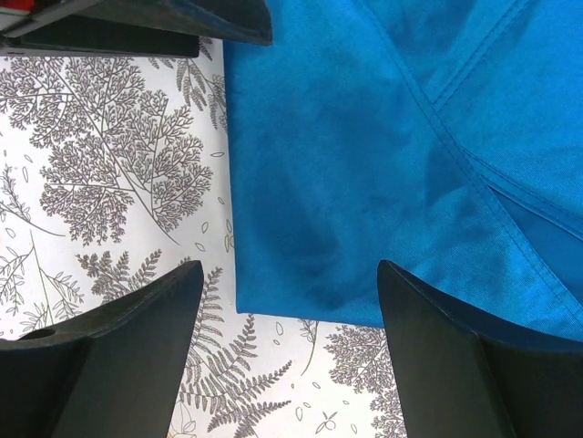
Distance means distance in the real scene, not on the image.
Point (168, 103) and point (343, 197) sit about 4.2 inches from each other.
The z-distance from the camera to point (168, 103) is 7.6 inches.
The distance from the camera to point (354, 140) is 6.9 inches.
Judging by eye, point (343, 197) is 7.1 inches from the camera.
